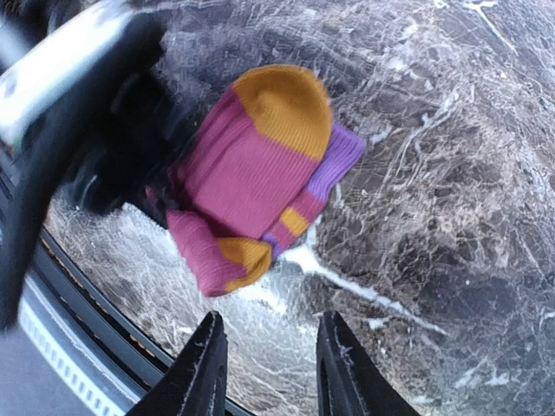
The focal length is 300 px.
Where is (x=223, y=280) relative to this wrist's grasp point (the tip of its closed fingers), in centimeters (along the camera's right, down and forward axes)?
(-2.4, 0.6, 6.3)

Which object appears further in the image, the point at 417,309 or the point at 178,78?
the point at 178,78

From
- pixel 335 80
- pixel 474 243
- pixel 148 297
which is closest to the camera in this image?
pixel 474 243

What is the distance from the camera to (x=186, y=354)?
0.055 metres

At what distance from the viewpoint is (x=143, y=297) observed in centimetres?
19.2

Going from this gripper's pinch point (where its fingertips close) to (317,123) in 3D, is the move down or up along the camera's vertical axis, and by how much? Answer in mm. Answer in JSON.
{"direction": "up", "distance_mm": 74}

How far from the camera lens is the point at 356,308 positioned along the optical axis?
159 mm

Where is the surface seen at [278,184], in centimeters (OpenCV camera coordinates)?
(0.5, -1.3, 16.0)

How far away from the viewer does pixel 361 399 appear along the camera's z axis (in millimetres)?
41

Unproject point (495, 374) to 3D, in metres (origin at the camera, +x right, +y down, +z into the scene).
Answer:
(0.148, 0.109, 0.134)

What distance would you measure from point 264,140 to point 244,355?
5.21 inches

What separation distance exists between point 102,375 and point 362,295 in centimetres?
21.8

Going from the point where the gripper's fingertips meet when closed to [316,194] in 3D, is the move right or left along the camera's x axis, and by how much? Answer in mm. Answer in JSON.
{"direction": "right", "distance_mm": 25}

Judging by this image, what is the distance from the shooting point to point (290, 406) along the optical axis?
0.165m

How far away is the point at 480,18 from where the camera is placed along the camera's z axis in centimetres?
14.4

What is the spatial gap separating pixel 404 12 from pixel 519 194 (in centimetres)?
14.1

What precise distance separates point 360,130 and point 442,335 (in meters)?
0.133

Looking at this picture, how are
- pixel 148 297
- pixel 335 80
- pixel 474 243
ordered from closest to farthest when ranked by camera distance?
pixel 474 243 < pixel 335 80 < pixel 148 297

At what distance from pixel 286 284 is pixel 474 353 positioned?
5.12 inches

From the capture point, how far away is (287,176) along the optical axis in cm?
15.8

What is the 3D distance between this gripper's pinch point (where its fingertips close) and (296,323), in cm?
9.6

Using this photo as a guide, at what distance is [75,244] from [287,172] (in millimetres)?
187

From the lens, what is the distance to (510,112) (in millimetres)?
140

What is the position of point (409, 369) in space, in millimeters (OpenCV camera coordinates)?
(86, 98, 149)

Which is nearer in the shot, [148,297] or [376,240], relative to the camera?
[376,240]

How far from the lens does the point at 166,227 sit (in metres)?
0.158

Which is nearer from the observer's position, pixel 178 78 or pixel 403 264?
pixel 403 264
